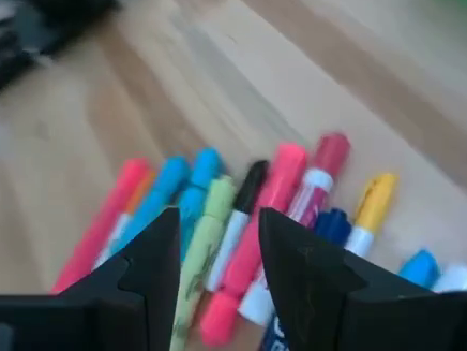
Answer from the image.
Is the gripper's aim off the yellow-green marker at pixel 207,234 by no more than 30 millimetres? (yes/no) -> No
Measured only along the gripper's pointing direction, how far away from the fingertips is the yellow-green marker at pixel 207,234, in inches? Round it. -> 4
